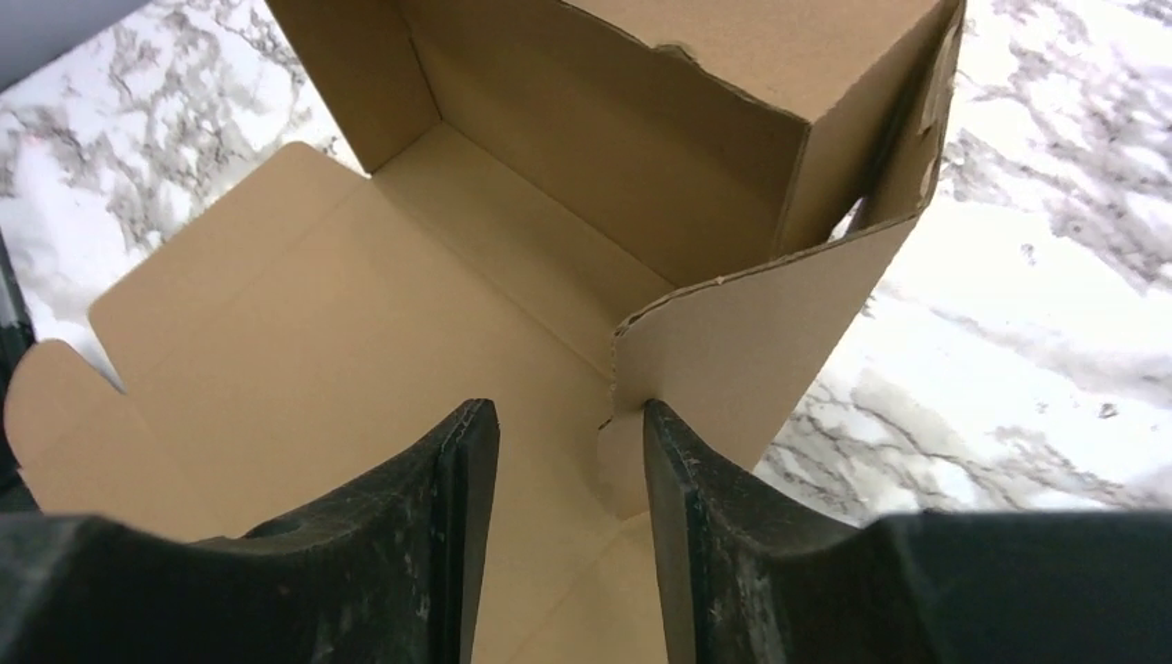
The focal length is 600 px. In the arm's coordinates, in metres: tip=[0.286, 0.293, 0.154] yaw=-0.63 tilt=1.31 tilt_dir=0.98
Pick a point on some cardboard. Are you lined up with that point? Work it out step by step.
Cardboard: at (571, 263)
Where the gripper would land if lowered vertically: (624, 502)
Offset right in the picture ≈ -0.024 m
Offset up in the picture ≈ 0.125 m
Picture right, in the arm's axes = (cos(yaw), sin(yaw)) = (cos(-0.63), sin(-0.63)) = (0.808, -0.589)
Picture up, in the arm's axes = (-sin(yaw), cos(yaw)) = (0.589, 0.808)
Move = offset right × picture right + offset up × picture up = -0.024 × (0.808, -0.589) + 0.125 × (0.589, 0.808) = (0.054, 0.115) m
Target = tip + move = (0.286, 0.293) + (0.054, 0.115) = (0.340, 0.408) m
Length of the move = √(0.054² + 0.115²) = 0.127 m
Lined up (within 0.02 m)? 0.127 ≥ 0.02, so no
